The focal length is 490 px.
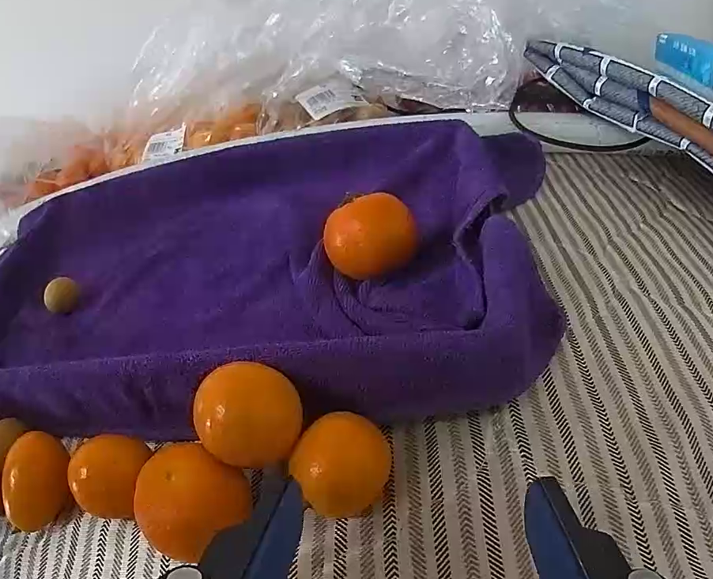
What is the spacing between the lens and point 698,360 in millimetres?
165

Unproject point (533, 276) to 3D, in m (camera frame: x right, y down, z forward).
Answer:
(0.067, -0.006, 0.177)

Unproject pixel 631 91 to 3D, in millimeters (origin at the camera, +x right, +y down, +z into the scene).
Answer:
(177, -141, 271)

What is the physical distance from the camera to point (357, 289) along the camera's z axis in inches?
8.76

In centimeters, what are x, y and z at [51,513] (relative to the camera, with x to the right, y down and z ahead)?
(-12.6, 8.3, 15.2)

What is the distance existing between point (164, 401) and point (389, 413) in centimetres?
8.7

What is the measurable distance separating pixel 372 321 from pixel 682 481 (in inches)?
5.35

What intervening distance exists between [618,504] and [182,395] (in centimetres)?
15.9

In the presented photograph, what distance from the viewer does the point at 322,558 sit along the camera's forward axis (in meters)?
0.134

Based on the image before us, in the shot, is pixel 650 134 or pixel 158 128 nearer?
pixel 650 134

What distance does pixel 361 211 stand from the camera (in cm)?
22.0

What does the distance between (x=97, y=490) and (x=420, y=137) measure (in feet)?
0.865

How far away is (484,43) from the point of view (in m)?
0.310

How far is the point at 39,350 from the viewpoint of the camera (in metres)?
0.244

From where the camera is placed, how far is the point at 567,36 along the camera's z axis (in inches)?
11.99

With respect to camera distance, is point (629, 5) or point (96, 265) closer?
point (96, 265)

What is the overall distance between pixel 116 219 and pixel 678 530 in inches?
15.15

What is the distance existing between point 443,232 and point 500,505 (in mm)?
142

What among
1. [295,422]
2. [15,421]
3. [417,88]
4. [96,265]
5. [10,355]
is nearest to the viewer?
[295,422]

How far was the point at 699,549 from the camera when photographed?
107 mm

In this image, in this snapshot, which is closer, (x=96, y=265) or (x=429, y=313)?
(x=429, y=313)

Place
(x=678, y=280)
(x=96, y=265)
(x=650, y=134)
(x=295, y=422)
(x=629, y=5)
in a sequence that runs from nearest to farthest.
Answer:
(x=295, y=422), (x=678, y=280), (x=650, y=134), (x=96, y=265), (x=629, y=5)

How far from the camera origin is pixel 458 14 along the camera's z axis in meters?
0.320
